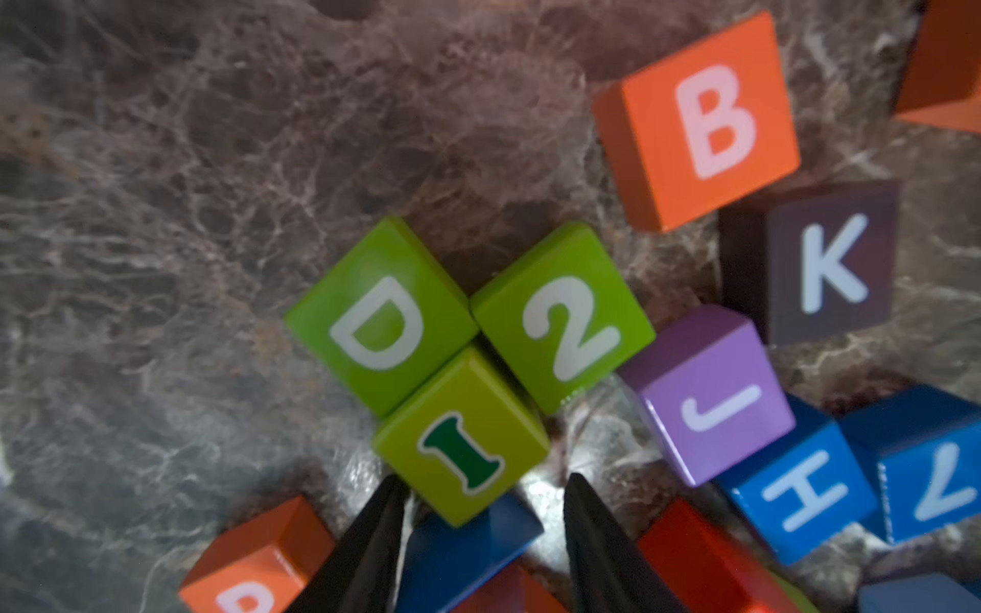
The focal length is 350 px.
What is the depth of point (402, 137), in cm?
7.8
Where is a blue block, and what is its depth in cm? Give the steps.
Pixel: (798, 488)
Endpoints: (749, 519), (845, 441)
Size in the image = √((845 - 749)² + (519 - 441)²) = 124 px
True size ≈ 2.9 cm
Depth = focal length × true size / size in the image = 350 × 2.9 / 124 = 8.2 cm
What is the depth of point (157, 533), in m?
0.097
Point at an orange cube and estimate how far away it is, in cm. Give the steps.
Pixel: (696, 120)
Endpoints: (670, 56), (737, 198)
Size in the image = √((737 - 670)² + (198 - 56)²) = 157 px
True size ≈ 2.9 cm
Depth = focal length × true size / size in the image = 350 × 2.9 / 157 = 6.5 cm
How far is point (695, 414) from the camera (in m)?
0.079
